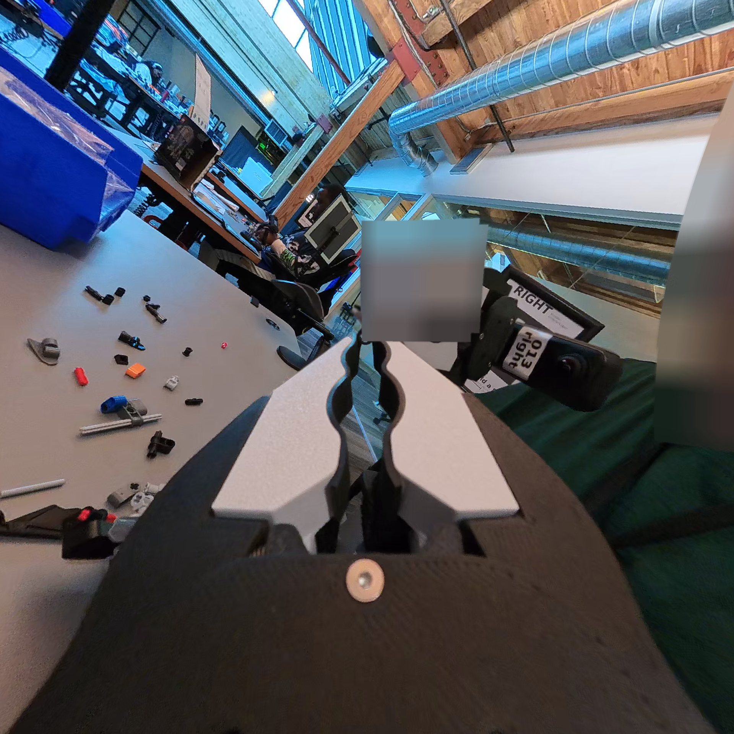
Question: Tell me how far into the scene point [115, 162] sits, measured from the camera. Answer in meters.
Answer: 0.424 meters

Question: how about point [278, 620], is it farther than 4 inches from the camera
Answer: nope

